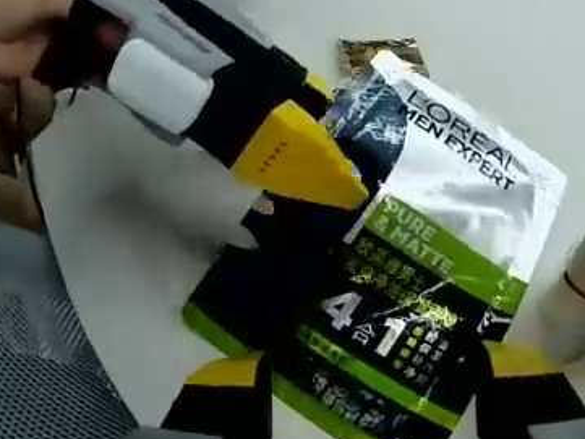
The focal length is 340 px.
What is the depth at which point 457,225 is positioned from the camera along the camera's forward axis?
0.420ft

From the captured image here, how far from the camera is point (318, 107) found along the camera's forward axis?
0.499 feet

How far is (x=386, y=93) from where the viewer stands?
146mm

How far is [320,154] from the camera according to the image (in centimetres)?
10.8

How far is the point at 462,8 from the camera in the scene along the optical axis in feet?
0.865

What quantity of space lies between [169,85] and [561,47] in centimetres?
31.7

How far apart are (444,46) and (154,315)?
0.269m

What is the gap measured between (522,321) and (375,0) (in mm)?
329

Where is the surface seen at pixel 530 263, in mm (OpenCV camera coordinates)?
(100, 20, 119)

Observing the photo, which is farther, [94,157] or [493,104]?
[94,157]

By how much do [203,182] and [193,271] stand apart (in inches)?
2.16

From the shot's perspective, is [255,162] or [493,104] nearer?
[255,162]

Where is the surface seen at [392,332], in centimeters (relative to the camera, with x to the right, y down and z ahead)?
(3.6, 4.3, 12.0)

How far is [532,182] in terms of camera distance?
0.424 ft

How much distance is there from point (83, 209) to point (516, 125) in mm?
287

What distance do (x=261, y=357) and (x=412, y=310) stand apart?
5.9cm

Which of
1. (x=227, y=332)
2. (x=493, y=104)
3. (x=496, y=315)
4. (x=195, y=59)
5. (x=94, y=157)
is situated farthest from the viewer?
(x=94, y=157)

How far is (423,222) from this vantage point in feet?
0.438

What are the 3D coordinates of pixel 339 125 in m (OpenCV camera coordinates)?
(0.020, -0.041, 0.145)

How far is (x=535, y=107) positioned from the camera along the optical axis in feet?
0.560

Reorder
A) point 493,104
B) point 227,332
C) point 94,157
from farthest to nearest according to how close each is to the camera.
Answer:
point 94,157
point 493,104
point 227,332

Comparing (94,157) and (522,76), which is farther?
(94,157)

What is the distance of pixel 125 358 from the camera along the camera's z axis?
5.60 inches
